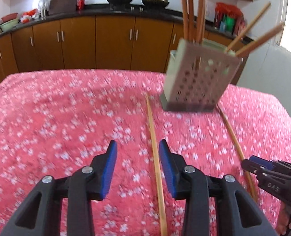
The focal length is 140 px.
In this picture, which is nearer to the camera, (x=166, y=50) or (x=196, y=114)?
(x=196, y=114)

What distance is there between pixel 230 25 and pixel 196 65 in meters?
2.022

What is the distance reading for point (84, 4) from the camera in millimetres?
1178

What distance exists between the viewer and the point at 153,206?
14.6 cm

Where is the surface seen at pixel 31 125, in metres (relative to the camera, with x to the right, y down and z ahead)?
(-0.207, 0.017, 0.188)

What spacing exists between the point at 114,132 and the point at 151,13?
135.1cm

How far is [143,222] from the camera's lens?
12.9 centimetres

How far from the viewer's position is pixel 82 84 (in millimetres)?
296

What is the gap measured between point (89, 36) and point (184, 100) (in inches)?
51.46

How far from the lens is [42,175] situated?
13.9 cm

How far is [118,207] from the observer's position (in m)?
0.139

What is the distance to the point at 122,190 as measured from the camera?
0.156m

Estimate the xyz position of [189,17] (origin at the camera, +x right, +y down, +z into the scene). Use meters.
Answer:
(0.060, -0.130, 0.139)

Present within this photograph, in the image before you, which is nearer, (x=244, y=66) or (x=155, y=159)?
(x=155, y=159)

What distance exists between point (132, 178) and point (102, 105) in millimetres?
152

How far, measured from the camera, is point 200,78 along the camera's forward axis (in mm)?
227

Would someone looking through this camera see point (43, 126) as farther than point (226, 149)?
No

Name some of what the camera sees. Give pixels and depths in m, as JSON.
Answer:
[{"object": "grey perforated utensil holder", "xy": [195, 85], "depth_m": 0.238}, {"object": "table", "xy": [49, 121], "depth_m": 0.206}]
